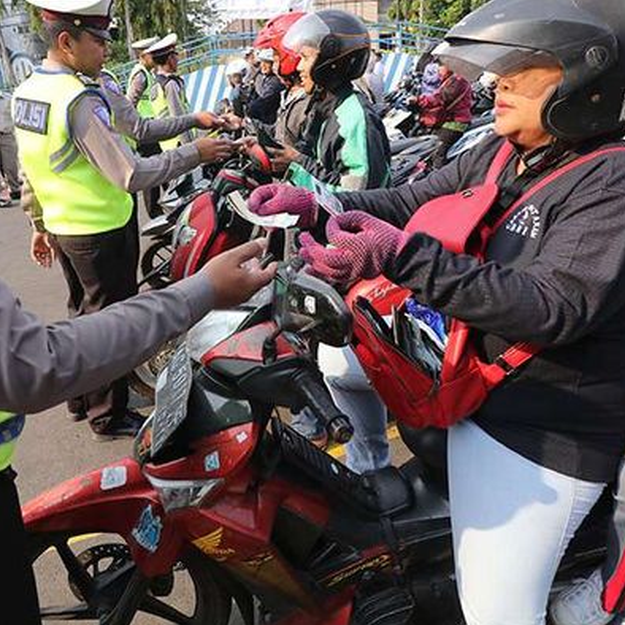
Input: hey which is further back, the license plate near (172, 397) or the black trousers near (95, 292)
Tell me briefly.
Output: The black trousers.
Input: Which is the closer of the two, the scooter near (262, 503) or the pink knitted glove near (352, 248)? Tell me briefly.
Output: The pink knitted glove, it seems.
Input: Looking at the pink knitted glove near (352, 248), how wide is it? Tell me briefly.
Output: About 0.11 m across.
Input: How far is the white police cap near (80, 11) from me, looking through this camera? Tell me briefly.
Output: That's 2.39 m.
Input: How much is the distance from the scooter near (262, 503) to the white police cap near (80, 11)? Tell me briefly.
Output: It comes to 1.67 m.
